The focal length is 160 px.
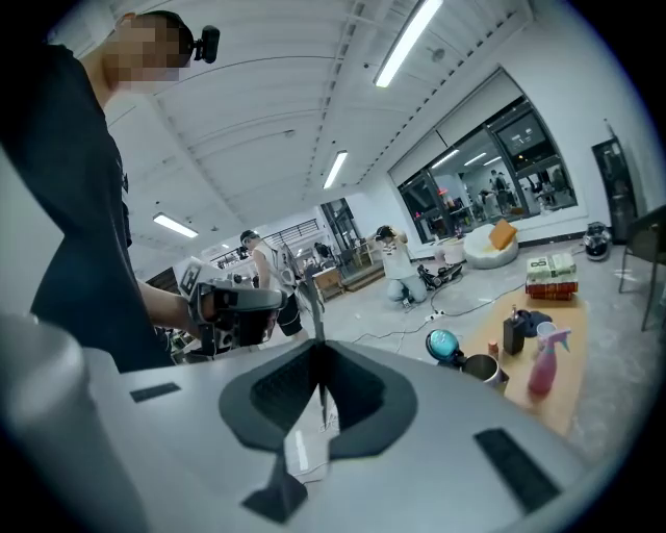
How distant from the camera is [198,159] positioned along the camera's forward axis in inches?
56.62

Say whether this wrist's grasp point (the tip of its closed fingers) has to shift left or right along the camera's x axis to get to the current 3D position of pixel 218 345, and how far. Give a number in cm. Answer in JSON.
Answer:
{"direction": "left", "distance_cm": 14.6}

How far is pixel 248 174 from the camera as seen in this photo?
87.41 inches

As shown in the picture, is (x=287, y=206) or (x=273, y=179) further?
(x=287, y=206)

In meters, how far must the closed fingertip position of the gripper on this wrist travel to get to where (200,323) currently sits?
0.19

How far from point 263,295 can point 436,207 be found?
4.19m

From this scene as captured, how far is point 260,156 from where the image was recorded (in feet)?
6.50

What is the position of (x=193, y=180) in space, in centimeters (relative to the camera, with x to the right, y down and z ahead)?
(-186.5, -120.5, 166.4)

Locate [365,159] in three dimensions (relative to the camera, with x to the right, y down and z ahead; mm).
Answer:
(970, -2522, 3261)

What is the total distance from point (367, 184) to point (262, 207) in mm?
3121

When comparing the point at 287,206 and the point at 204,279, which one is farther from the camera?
the point at 287,206

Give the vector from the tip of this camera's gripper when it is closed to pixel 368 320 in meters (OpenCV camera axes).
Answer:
(0.648, 0.744, 2.074)

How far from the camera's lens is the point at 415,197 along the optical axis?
11.637 ft

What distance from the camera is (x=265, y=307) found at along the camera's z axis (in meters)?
0.19

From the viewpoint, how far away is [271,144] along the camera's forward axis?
6.042 feet

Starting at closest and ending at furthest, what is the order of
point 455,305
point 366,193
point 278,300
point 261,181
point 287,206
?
point 278,300 → point 455,305 → point 261,181 → point 287,206 → point 366,193

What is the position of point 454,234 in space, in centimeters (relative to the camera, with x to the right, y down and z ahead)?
(287.3, -68.9, 288.2)

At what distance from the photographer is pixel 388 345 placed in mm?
1444

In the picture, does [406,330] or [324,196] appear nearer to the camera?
[406,330]

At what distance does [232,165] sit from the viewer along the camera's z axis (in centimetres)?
186.4

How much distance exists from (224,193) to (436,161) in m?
4.26

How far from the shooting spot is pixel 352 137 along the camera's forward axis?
2345 mm

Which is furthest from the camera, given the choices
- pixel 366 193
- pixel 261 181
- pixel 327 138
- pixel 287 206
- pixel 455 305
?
pixel 366 193

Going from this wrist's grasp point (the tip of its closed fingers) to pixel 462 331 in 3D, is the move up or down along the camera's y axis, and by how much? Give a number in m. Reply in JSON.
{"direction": "down", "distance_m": 0.523}

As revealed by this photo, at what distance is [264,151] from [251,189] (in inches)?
36.55

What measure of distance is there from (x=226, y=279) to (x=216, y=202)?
109.83 inches

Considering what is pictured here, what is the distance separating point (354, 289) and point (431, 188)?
3.04 meters
